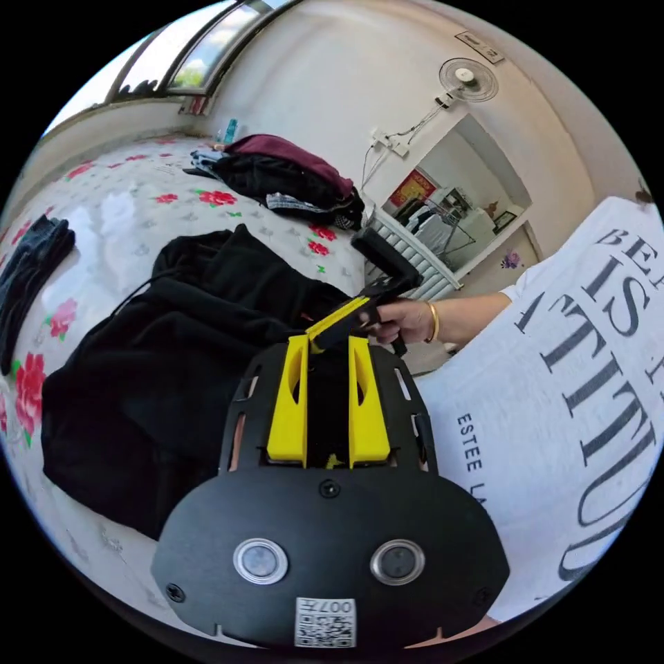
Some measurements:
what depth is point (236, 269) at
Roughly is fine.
~32 centimeters.

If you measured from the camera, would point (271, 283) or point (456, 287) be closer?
Point (271, 283).

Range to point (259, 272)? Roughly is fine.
~35 centimeters.

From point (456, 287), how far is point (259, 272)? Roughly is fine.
~238 centimeters.

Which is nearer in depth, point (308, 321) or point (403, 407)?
Point (403, 407).

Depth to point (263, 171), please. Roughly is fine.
~56 centimeters.

